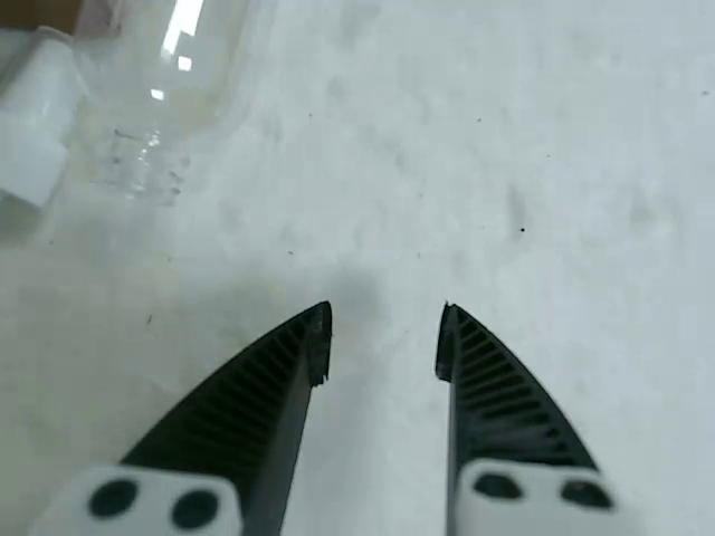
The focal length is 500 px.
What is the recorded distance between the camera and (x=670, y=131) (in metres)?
0.17

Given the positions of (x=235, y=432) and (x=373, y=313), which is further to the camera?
(x=373, y=313)

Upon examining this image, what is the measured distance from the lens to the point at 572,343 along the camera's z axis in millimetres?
155

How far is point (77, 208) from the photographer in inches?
5.43

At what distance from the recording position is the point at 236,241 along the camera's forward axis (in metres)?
0.14

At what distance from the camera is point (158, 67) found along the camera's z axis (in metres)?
0.14

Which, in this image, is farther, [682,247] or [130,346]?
[682,247]

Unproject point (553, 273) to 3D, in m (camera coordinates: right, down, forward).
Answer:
(0.057, 0.001, 0.157)

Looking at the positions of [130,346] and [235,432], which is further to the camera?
[130,346]

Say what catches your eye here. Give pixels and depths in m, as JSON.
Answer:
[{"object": "matte white table", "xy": [535, 168], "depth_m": 0.160}]

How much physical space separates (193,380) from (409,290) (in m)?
0.07

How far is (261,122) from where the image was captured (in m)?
0.15

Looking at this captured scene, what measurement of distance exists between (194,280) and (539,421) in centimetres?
9.6

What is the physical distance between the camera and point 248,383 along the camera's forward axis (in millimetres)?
102

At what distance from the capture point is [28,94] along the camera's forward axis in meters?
0.12

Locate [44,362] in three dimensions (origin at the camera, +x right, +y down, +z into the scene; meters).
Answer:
(-0.086, 0.025, 0.133)

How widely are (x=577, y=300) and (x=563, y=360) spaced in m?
0.02

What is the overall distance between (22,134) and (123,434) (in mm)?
80
